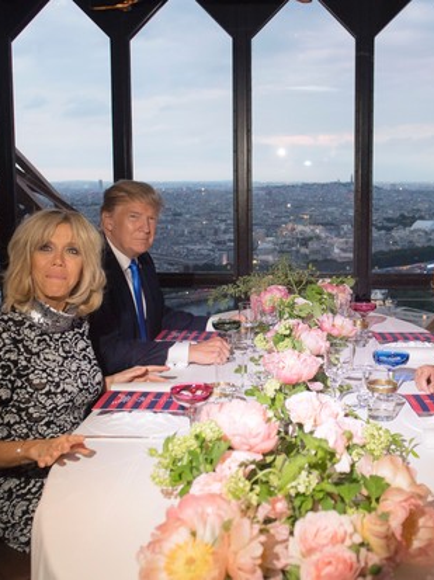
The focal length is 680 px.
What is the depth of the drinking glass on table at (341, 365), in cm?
225.8
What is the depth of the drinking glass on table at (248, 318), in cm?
309.1
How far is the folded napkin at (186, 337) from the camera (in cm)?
343.2
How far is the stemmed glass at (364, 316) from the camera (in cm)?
338.5
